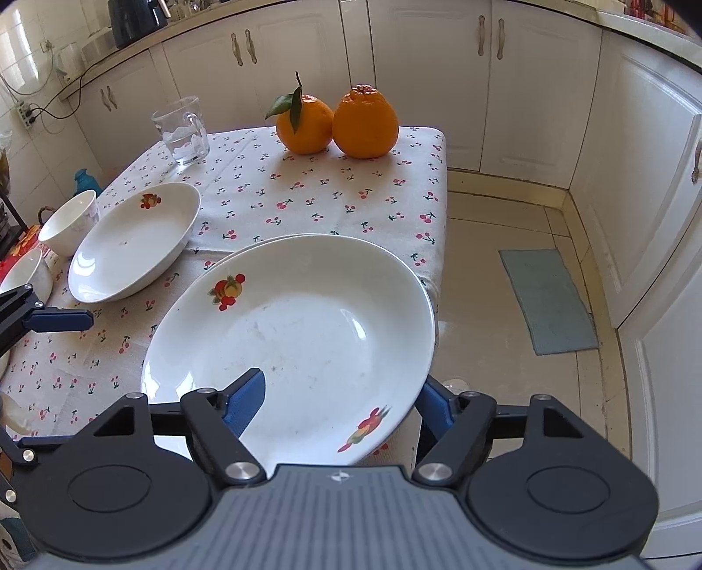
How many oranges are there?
Two oranges
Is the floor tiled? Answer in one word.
Yes
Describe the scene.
A black gripper with blue pads is at a large white plate with floral decorations, on a table with a patterned cloth. Other white dishes, a clear glass mug and some orange fruit are also on the table. White kitchen cabinets line the background, and a grey mat lies on the floor to the right.
Order the surface at (604, 230) and the surface at (381, 355) by distance to the camera: which is closest? Answer in a sentence.
Pretty sure it's the surface at (381, 355).
How do the grey mat located at (549, 298) and the top plate located at (307, 333) compare, which is closer to the camera? Answer in a sentence.
The top plate sits closer.
